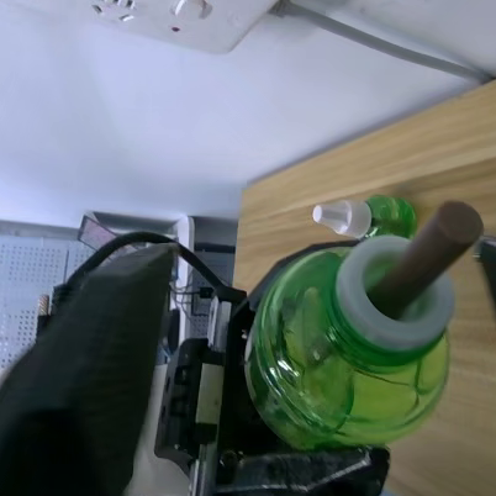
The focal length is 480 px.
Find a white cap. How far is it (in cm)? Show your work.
Pixel: (348, 219)
Endpoints: (314, 219), (370, 219)
Size in the image = 370 - 314 = 56 px
Real size ≈ 4.3 cm
Depth = focal length × real size / size in the image = 480 × 4.3 / 56 = 36.9 cm
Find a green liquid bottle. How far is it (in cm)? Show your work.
Pixel: (378, 216)
Endpoints: (314, 216), (416, 216)
Size in the image = 416 - 314 = 102 px
Real size ≈ 7.8 cm
Depth = focal length × real size / size in the image = 480 × 7.8 / 102 = 36.7 cm
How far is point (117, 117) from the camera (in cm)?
49.6
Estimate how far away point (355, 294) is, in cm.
8.7
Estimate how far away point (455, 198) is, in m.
0.333
